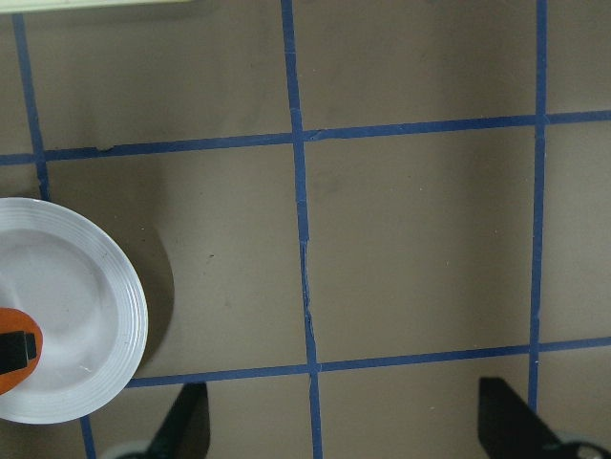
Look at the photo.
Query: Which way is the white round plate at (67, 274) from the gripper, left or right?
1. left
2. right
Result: 1
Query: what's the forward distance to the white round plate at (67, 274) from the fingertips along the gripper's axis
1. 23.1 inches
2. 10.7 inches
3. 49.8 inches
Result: 2
